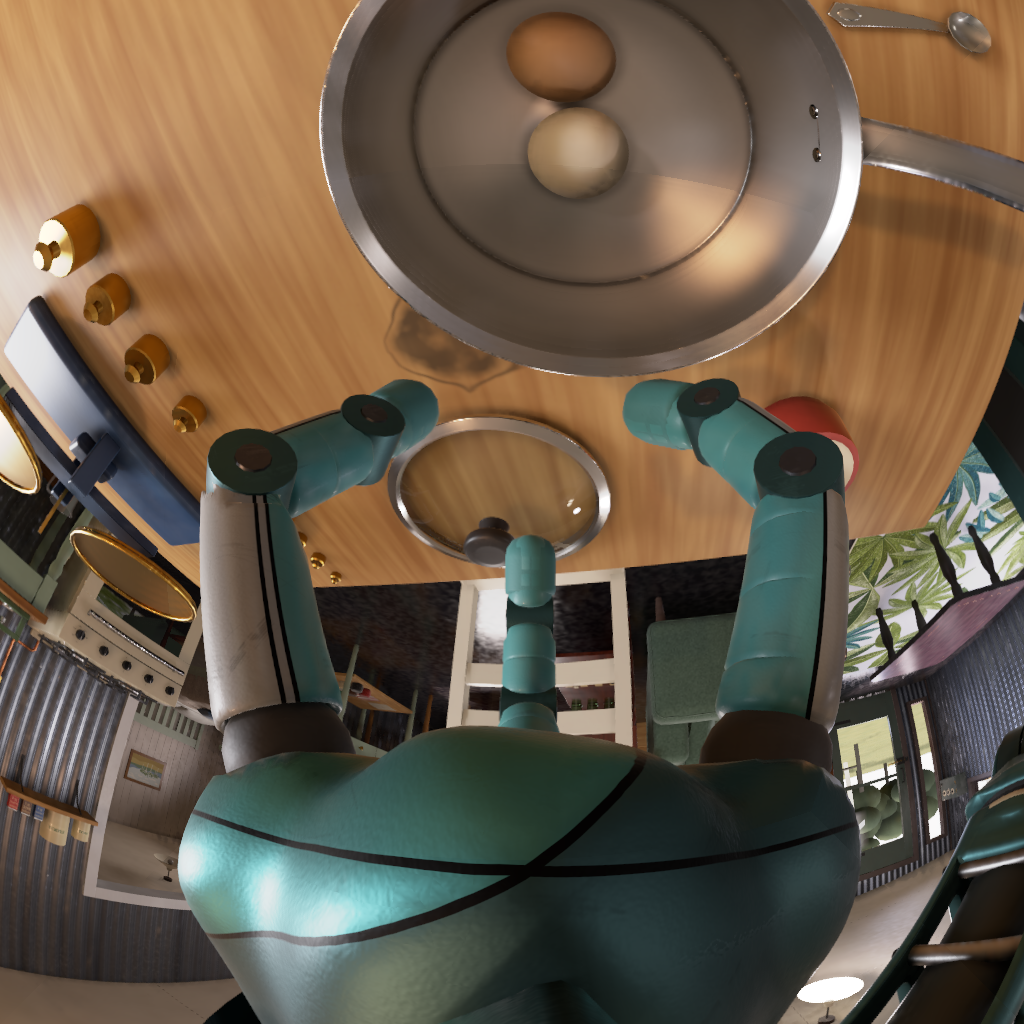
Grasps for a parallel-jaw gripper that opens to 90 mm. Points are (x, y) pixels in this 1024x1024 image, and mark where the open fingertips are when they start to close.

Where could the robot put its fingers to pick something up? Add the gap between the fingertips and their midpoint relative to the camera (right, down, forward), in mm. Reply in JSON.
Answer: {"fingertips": [[522, 196], [634, 113]], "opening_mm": 64, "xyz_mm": [28, -152, 143]}

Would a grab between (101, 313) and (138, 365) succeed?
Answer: No

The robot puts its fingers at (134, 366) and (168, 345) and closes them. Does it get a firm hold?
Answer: Yes

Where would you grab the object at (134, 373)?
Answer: [[130, 329], [171, 382]]

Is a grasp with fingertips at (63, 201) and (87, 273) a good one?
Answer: Yes

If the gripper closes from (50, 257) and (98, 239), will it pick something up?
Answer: Yes

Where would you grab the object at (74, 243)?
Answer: [[57, 200], [83, 280]]

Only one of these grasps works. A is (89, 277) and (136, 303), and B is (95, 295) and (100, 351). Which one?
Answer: A

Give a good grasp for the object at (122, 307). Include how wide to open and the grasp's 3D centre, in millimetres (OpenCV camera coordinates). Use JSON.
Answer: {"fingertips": [[97, 266], [127, 325]], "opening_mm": 57, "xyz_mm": [-299, -161, 206]}

